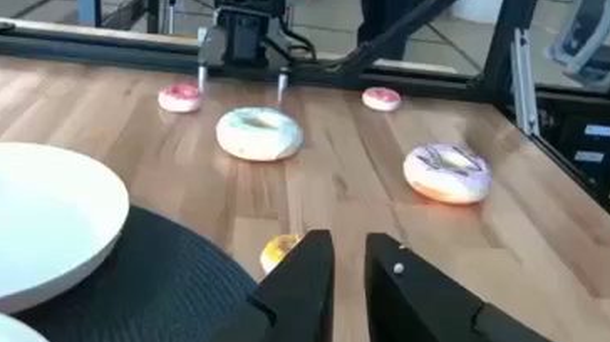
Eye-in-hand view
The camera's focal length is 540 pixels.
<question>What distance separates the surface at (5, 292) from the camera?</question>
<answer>approximately 0.30 m</answer>
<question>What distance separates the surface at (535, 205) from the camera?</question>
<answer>approximately 0.52 m</answer>
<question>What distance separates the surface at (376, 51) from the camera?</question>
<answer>approximately 0.74 m</answer>
